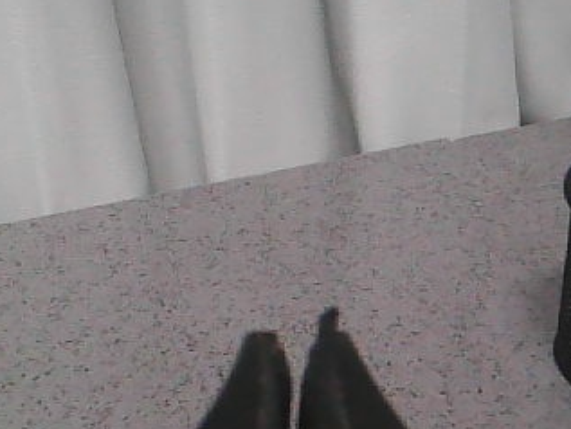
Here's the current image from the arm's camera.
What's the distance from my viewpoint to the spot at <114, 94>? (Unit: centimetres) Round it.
Around 56 centimetres
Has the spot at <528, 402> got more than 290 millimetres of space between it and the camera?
Yes
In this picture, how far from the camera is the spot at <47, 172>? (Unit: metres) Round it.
Around 0.57 metres
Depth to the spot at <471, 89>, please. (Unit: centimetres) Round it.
Around 64 centimetres
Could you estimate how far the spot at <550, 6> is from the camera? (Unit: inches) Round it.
Around 26 inches
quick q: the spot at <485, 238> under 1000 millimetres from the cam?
Yes
